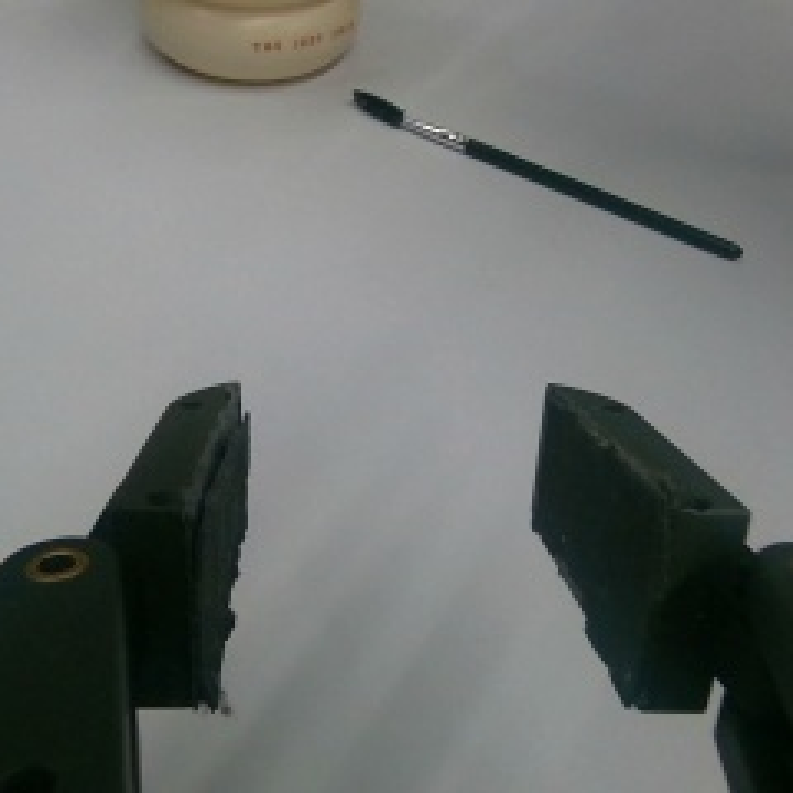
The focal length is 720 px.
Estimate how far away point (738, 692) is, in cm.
6.8
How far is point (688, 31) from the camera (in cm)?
38.2
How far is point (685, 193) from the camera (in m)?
0.294
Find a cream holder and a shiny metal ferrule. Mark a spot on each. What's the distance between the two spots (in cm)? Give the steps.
Cream holder: at (236, 41), depth: about 29.9 cm
Shiny metal ferrule: at (451, 140), depth: about 30.3 cm
Gap in the image plane: about 9.9 cm
Depth gap = 30.3 - 29.9 = 0.4 cm
Total distance = sqrt(gap in the image plane^2 + depth gap^2) = sqrt(9.9^2 + 0.4^2) = 9.9 cm
